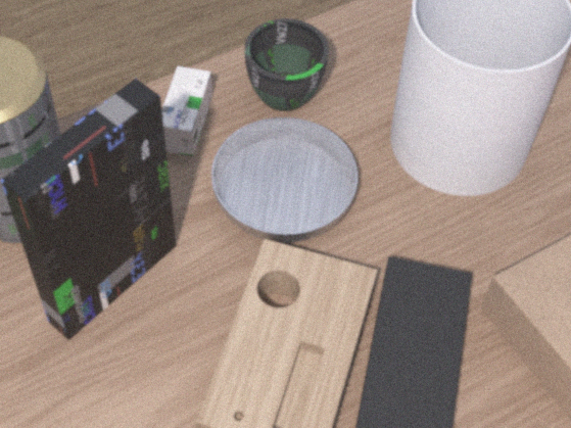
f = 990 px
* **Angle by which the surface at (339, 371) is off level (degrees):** 0 deg
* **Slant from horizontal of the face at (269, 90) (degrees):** 82 deg
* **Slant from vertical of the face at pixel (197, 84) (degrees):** 90 deg
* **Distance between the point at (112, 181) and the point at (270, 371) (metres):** 0.133 metres
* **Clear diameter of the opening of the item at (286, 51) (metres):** 0.049 metres
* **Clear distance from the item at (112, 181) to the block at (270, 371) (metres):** 0.054 metres
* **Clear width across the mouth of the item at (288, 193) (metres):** 0.089 metres
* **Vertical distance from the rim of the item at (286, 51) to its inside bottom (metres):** 0.041 metres
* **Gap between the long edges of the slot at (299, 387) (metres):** 0.014 metres
